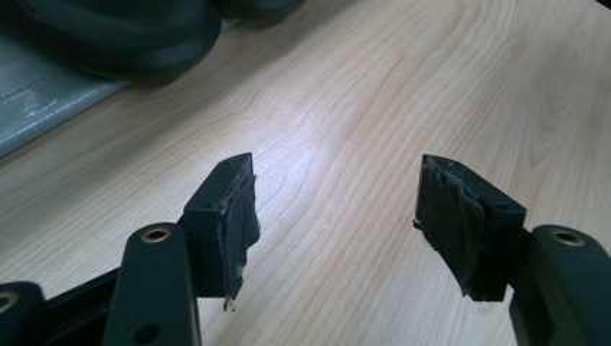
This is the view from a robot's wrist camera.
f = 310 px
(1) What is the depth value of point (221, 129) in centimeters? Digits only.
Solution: 18.3
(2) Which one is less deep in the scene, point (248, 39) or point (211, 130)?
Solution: point (211, 130)
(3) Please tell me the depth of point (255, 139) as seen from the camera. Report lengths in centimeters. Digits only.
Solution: 18.5
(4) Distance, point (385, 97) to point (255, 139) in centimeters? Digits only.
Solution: 10.4
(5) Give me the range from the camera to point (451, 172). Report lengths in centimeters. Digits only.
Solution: 8.8
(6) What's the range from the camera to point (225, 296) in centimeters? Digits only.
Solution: 7.7
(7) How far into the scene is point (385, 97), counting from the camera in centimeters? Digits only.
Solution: 22.8
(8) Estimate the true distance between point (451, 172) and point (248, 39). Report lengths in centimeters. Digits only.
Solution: 18.5
